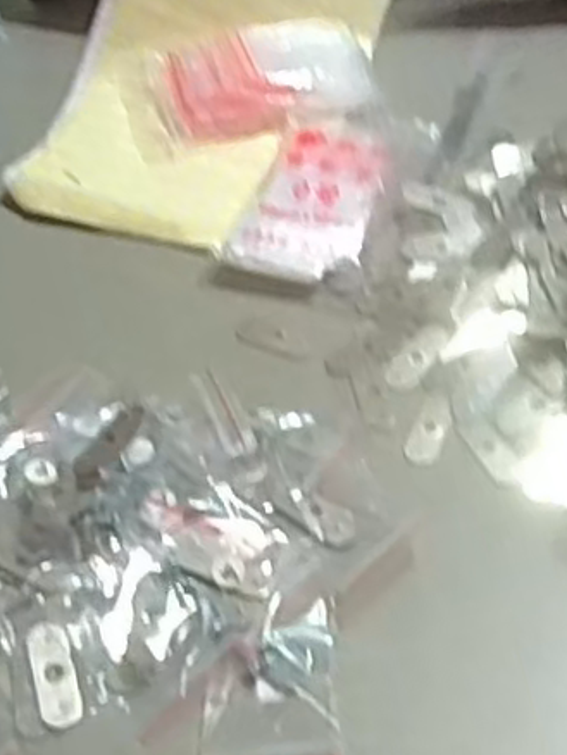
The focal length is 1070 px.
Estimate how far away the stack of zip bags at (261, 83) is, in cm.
49.8
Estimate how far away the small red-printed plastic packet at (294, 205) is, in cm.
44.7
